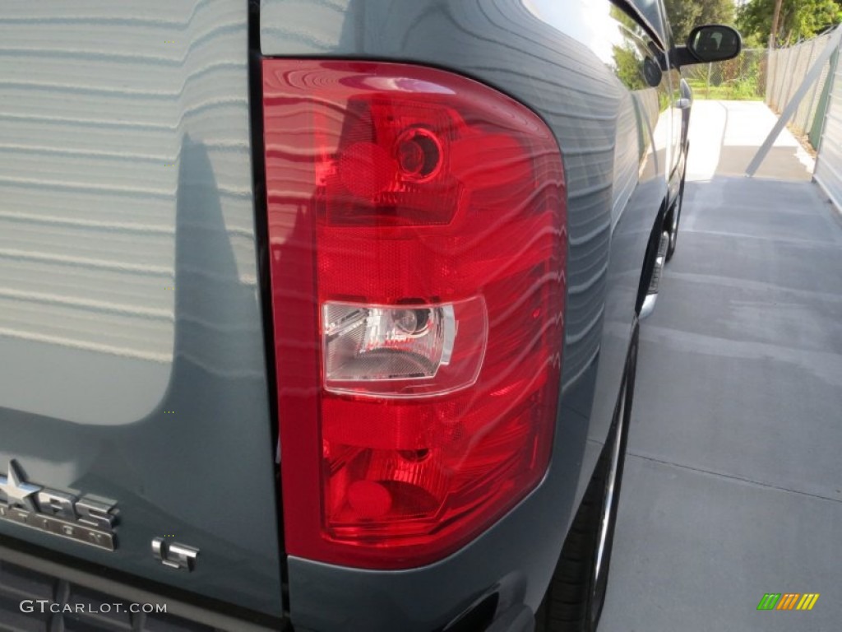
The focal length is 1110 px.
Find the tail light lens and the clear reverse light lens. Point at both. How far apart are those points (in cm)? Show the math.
Tail light lens: pixel (411, 304), depth ≈ 98.8 cm
Clear reverse light lens: pixel (402, 347), depth ≈ 100.2 cm
Difference across the image ≈ 4.0 cm
Depth difference = 100.2 − 98.8 = 1.4 cm
Straight-line distance = √(difference across the image² + depth difference²) = √(4.0² + 1.4²) = 4.2 cm
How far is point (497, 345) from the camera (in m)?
1.029
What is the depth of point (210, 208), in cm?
98.7
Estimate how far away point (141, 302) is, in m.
1.027
